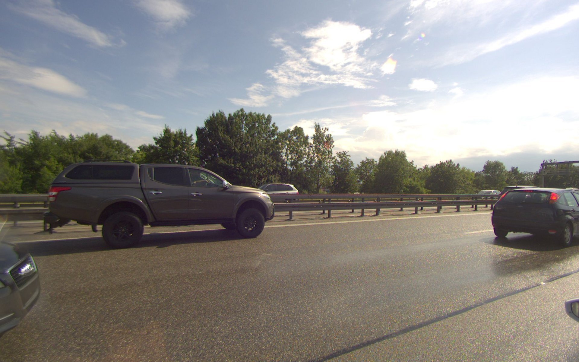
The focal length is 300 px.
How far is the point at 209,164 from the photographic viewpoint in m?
36.0

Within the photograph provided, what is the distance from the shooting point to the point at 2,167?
3818 centimetres

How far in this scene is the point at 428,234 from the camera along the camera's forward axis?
876 cm

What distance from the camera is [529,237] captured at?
27.3ft

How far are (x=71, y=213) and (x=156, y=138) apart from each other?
29598 mm

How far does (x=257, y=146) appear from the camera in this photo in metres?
38.7

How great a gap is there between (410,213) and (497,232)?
6.06 m

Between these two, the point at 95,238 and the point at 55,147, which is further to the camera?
the point at 55,147

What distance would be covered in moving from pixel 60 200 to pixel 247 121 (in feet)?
116

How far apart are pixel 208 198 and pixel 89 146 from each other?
53.8m

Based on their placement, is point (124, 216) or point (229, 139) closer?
point (124, 216)

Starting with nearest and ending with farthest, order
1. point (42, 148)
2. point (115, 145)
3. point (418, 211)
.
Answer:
point (418, 211) → point (42, 148) → point (115, 145)

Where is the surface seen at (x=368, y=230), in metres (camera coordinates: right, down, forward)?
(2.45, 1.45, 9.46)

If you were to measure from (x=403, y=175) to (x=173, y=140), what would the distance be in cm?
4378

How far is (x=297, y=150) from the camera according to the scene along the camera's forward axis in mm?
48192

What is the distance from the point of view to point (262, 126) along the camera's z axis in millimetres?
39685

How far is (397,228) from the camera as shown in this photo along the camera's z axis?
972cm

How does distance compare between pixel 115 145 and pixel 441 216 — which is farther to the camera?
pixel 115 145

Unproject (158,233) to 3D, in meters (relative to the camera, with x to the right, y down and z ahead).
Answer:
(-3.67, 1.32, 8.17)

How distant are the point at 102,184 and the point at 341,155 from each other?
5482 centimetres

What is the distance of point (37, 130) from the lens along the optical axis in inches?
1762

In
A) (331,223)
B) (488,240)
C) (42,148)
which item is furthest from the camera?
(42,148)

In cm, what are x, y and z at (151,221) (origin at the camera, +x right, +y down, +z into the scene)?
(-327, 85, 690)
